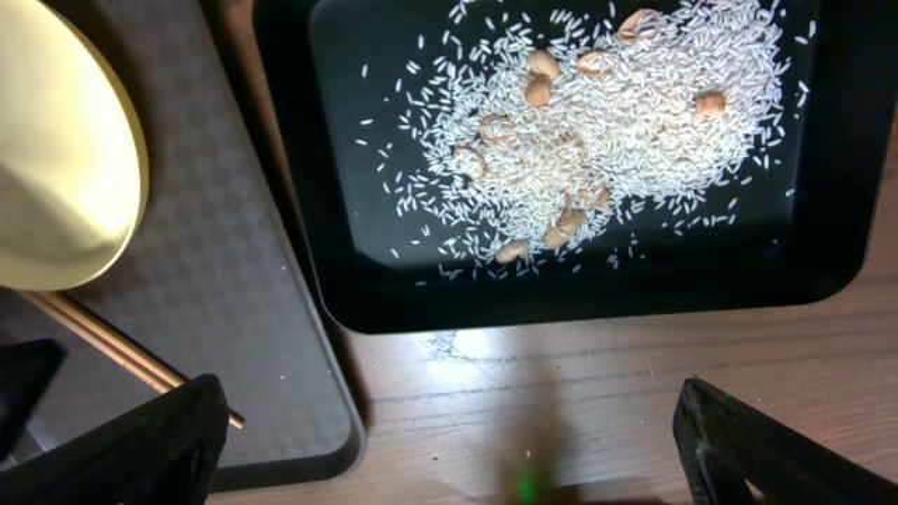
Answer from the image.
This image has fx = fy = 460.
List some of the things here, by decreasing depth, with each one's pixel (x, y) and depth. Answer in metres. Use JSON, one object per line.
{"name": "wooden chopstick", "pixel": [111, 342], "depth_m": 0.325}
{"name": "gray baking tray", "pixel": [211, 279], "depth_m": 0.300}
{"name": "yellow bowl", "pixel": [75, 167], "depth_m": 0.280}
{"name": "brown nut", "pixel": [511, 251], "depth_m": 0.271}
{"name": "brown nut", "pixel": [553, 239], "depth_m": 0.265}
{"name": "brown nut", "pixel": [571, 222], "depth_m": 0.260}
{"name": "brown nut", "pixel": [469, 160], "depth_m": 0.254}
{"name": "black rectangular tray", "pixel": [801, 230], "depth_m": 0.245}
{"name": "brown nut", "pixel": [538, 91], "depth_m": 0.236}
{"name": "brown nut", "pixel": [540, 62], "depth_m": 0.232}
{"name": "brown nut", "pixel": [710, 104], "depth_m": 0.230}
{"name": "brown nut", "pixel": [594, 63], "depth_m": 0.229}
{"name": "brown nut", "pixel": [640, 24], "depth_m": 0.221}

